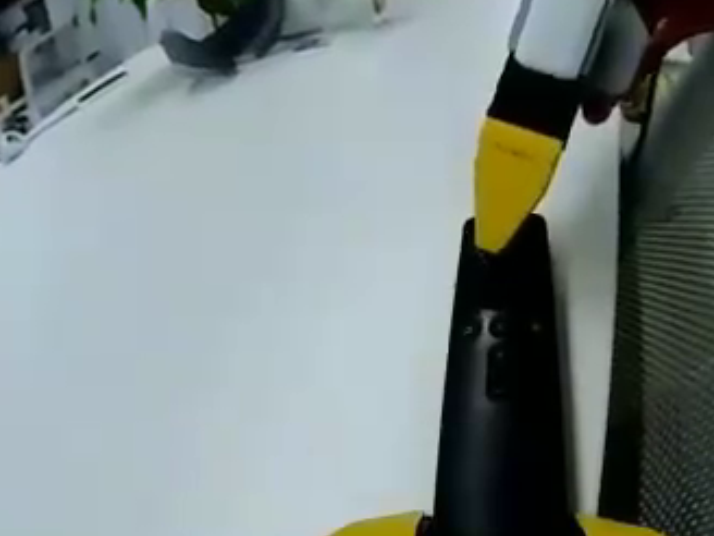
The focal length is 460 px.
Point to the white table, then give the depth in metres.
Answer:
(179, 336), 0.207 metres

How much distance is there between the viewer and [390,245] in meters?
0.216

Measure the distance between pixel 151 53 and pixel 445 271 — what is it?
3.285ft

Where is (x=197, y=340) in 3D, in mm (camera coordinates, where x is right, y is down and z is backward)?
(-76, 32, -203)

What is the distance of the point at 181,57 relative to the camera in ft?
1.630

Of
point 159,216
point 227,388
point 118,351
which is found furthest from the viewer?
point 159,216

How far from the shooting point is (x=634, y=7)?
107mm

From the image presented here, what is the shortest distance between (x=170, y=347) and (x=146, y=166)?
0.233 meters

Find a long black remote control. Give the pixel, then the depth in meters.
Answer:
[495, 402], 0.125 meters

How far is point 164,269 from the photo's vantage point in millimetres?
251

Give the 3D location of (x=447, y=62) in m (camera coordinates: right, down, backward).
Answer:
(0.073, -0.192, -0.394)

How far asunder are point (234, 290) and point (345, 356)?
7.5 centimetres

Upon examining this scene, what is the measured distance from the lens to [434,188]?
0.795ft

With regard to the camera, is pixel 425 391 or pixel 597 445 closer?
pixel 597 445

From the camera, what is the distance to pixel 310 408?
0.162m

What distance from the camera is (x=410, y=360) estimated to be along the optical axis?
0.544ft

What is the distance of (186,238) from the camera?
0.879 ft

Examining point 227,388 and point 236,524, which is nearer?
point 236,524

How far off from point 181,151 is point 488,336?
13.03 inches
